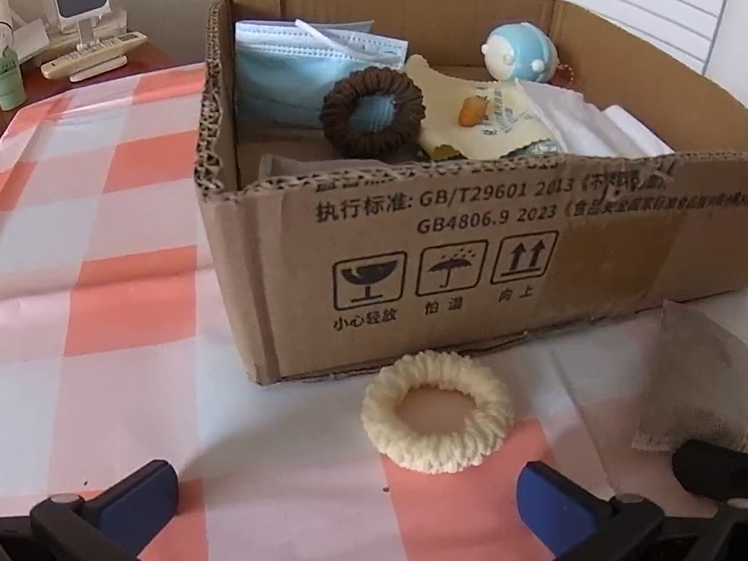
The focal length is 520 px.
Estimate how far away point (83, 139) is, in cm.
29.0
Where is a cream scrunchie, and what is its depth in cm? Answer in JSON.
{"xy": [448, 452], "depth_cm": 14.6}
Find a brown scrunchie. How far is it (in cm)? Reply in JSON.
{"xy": [375, 81], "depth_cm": 21.2}
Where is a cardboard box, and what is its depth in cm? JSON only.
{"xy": [340, 270], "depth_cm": 13.6}
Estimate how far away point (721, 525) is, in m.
0.070
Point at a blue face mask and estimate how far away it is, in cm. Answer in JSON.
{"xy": [290, 65], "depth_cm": 21.7}
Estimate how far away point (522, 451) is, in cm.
15.9
